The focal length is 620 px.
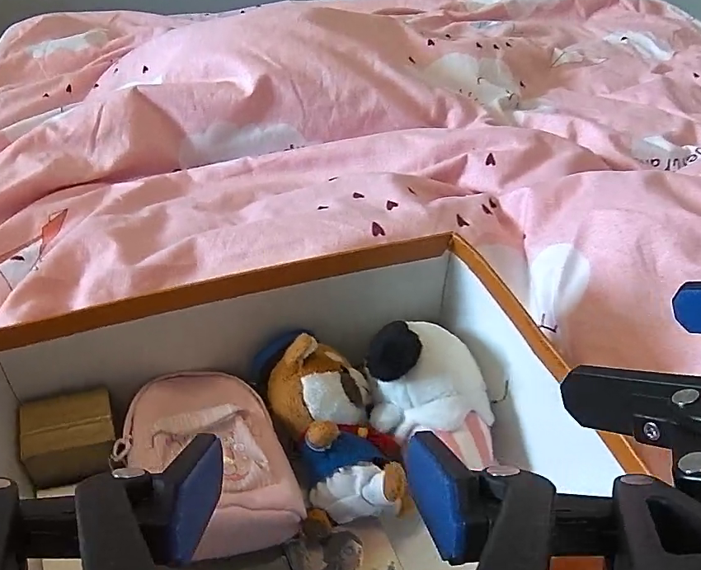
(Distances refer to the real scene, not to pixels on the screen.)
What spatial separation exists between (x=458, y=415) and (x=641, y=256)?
201 millimetres

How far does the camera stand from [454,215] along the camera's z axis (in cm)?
50.9

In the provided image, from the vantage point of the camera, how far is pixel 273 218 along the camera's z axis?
1.651 feet

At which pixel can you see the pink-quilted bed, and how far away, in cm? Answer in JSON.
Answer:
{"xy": [316, 120], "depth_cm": 66.4}

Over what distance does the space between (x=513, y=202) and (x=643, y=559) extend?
0.495 meters

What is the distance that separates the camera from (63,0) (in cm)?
170.9

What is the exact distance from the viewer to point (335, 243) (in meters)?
0.471

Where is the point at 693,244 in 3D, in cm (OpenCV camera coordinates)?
(26.4, -3.2, 42.0)

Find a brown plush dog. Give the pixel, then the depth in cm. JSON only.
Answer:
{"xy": [324, 399], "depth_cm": 34.0}

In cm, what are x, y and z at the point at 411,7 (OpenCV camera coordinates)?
(12.5, -54.4, 111.7)

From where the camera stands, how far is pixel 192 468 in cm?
11.7

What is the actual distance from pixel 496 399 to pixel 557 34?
0.944m

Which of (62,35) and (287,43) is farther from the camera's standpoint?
(62,35)

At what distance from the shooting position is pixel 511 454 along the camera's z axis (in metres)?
0.371

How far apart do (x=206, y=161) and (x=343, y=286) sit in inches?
13.89

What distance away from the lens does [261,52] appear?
0.663 m

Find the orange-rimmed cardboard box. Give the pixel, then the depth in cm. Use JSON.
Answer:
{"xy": [217, 289], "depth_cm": 34.7}

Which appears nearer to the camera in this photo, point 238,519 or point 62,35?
point 238,519

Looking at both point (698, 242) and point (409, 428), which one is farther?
point (698, 242)

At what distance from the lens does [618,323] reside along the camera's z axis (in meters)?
0.406
